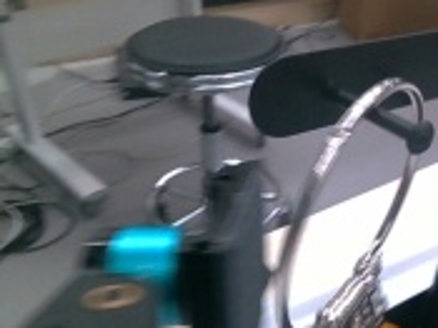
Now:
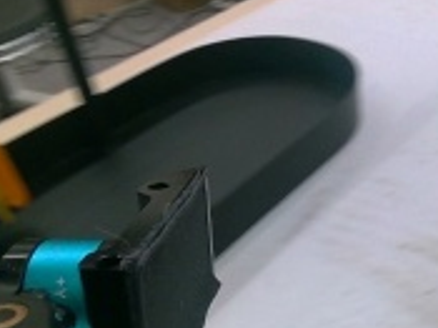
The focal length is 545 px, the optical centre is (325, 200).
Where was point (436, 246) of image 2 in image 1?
out of view
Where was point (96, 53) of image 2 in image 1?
hidden
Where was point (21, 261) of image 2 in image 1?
on the gripper
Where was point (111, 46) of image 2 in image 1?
hidden
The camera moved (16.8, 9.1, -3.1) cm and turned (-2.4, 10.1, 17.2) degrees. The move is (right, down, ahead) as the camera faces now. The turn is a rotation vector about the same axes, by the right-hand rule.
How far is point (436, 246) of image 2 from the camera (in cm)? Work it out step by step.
Same point in image 1: out of view, so can't triangulate
Estimated depth ≈ 26.3 cm
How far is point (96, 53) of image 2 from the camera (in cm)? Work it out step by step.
Same point in image 1: hidden, so can't triangulate
Estimated depth ≈ 223.3 cm
